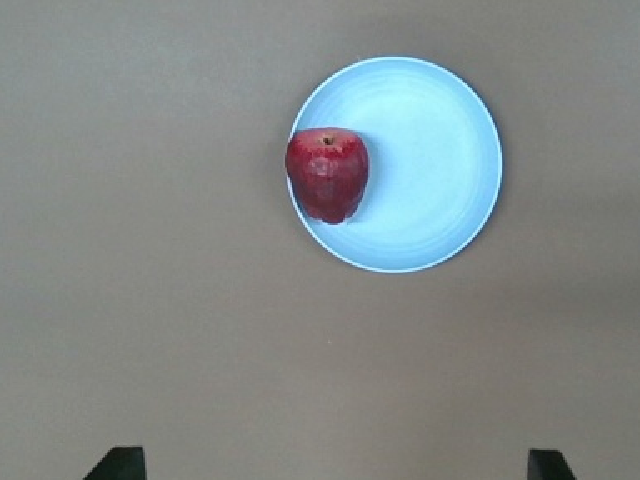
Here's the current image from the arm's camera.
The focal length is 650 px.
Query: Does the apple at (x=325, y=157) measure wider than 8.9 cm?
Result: No
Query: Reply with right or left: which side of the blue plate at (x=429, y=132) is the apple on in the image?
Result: Left
